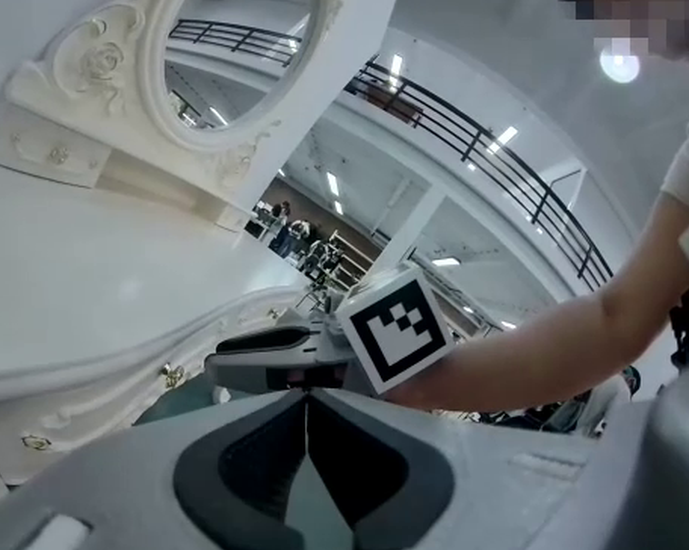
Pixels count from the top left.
Tell me which of the surface at (157, 209) and the surface at (345, 127) sits nearer to the lens. -> The surface at (157, 209).
What distance separates the surface at (224, 422) from the camera? I need it in cm. Round it. -> Roughly 7 cm.
The surface at (148, 302) — depth? I need it in cm. Round it. -> Roughly 17 cm.
What's the straight distance from the surface at (148, 302) over to the surface at (372, 327)? I need it in cm. Round it. -> Roughly 20 cm.
Find the distance between the surface at (372, 327) and the camera. I need it in cm. Round it. -> Roughly 14 cm.
Please give distance of the surface at (509, 387) from the surface at (224, 422). I need it in cm. Round it. -> Roughly 20 cm.
Please verify whether the lens is less than 6.7 cm from the surface at (509, 387). True or false? -> False.
